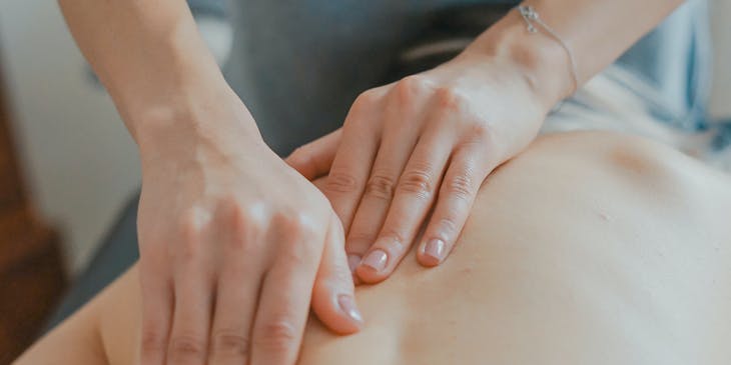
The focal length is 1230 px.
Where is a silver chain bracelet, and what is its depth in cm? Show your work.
Location: (532, 28)
Edge pixels: (523, 5), (578, 88)
Span in pixels = √((578 − 523)² + (88 − 5)²) = 100 px
Physical span ≈ 5.5 cm
Distance = focal length × physical span ÷ span in pixels = 1230 × 5.5 ÷ 100 = 67.7 cm
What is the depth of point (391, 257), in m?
0.535
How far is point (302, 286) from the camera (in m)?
0.501
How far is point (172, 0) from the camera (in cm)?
62.7
